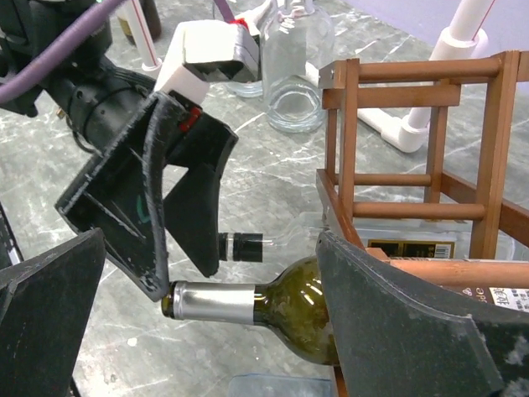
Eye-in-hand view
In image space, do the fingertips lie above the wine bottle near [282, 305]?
Yes.
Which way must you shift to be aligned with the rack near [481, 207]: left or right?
Right.
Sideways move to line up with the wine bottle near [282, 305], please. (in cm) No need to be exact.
Probably 5 centimeters right.
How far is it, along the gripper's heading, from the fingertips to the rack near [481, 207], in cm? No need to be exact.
8 centimeters in the pointing direction.
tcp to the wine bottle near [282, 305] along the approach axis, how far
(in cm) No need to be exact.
Looks like 2 centimeters.
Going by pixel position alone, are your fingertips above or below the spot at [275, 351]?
In the image, the fingertips are above the spot at [275, 351].
